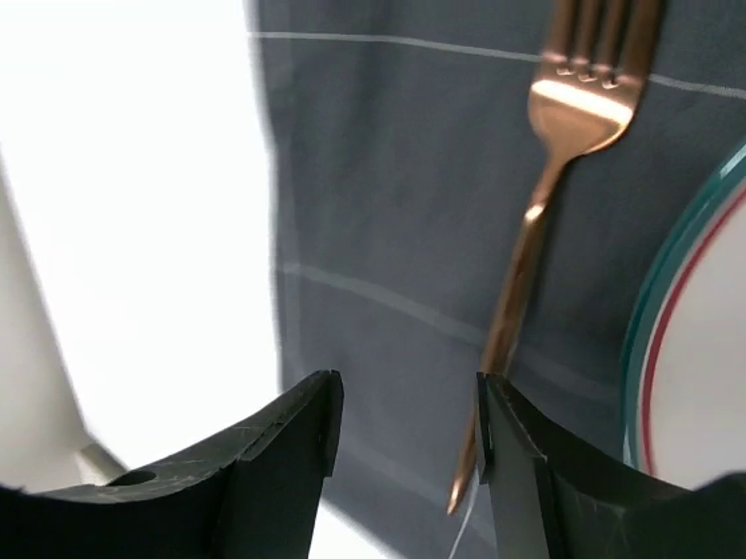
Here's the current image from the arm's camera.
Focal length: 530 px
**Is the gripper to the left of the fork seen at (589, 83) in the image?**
yes

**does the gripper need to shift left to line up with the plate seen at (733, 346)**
no

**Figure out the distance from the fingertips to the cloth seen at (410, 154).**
The Euclidean distance from the gripper fingertips to the cloth seen at (410, 154) is 7.3 centimetres.

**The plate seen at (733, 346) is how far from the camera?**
The distance from the camera to the plate seen at (733, 346) is 12.6 centimetres.

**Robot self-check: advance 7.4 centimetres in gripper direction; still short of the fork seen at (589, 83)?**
no

